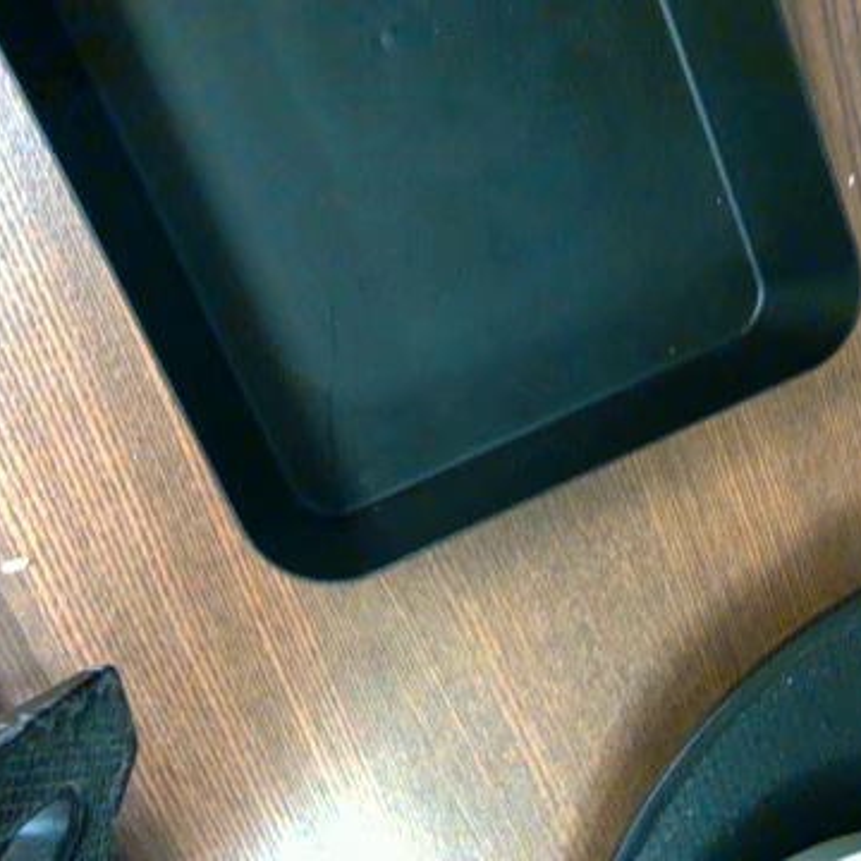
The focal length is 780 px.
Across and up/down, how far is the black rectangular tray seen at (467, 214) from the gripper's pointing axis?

0.6 in to the left / 1.1 in up

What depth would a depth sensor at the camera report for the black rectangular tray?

9.5 in

